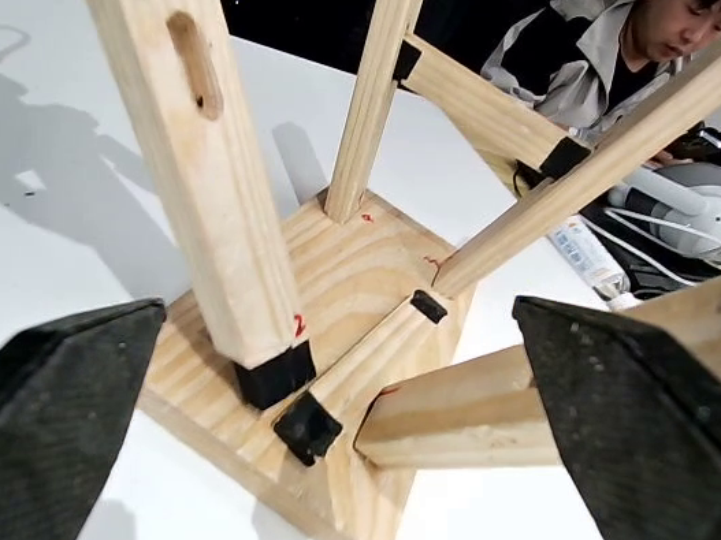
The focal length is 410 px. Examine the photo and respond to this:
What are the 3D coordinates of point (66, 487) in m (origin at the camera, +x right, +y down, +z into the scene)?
(-0.045, 0.034, 0.061)

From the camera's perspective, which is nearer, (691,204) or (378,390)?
(378,390)

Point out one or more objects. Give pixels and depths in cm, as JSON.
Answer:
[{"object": "short crossbar", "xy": [365, 362], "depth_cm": 21.2}]

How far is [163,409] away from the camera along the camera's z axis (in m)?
0.166

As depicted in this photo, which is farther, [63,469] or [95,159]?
[95,159]

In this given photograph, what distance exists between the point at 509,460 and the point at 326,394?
0.283 ft

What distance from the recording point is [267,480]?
0.524 ft

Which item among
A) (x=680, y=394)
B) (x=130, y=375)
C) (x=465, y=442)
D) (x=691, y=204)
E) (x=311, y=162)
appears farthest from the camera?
(x=691, y=204)

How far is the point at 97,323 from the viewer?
7.0cm

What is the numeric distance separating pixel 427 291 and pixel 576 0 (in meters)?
0.984

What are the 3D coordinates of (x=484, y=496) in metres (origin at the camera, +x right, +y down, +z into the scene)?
(0.066, 0.121, 0.223)

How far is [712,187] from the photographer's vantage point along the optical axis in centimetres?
53.7

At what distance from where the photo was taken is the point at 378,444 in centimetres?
17.1

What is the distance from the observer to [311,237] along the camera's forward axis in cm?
26.7

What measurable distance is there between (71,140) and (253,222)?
0.206 metres

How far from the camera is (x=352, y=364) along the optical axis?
208mm

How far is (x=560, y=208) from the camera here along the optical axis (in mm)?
232
